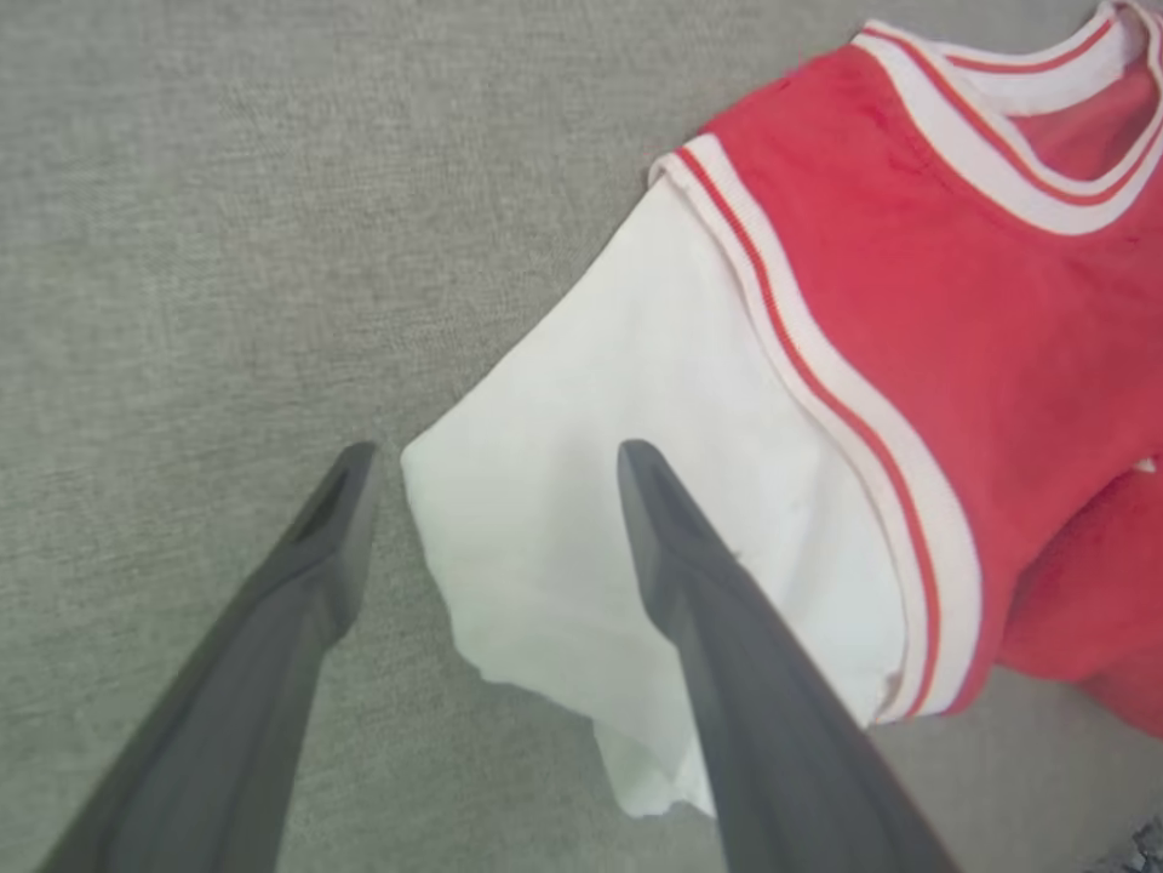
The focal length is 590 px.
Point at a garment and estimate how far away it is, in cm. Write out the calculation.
Location: (997, 246)
Endpoints: (815, 60), (933, 712)
Size in the image = √((933 - 815)² + (712 - 60)²) = 663 px
Real size ≈ 17.7 cm
Depth = focal length · real size / size in the image = 590 · 17.7 / 663 = 15.8 cm
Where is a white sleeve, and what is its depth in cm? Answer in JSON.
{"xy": [642, 365], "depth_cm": 14.1}
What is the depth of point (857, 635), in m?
0.136
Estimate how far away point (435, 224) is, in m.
0.136
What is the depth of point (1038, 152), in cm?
18.2
